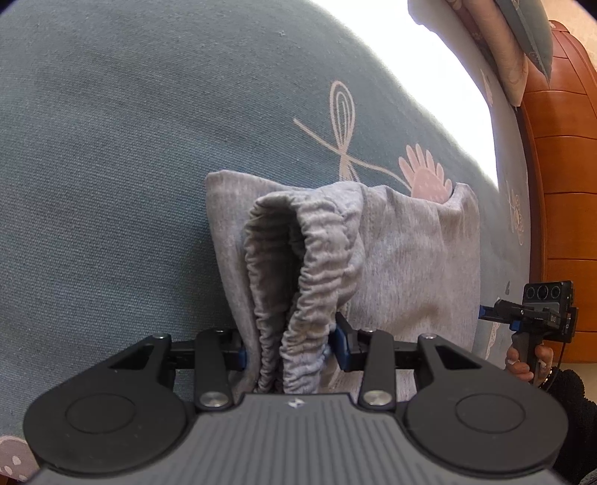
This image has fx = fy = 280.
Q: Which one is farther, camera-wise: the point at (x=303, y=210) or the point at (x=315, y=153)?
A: point at (x=315, y=153)
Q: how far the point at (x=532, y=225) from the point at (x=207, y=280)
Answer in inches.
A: 45.7
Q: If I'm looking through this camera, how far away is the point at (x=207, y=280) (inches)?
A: 5.5
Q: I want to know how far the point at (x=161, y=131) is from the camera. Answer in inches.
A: 4.7
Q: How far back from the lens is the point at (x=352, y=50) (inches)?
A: 7.9
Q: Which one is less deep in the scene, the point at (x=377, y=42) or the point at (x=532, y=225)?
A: point at (x=377, y=42)
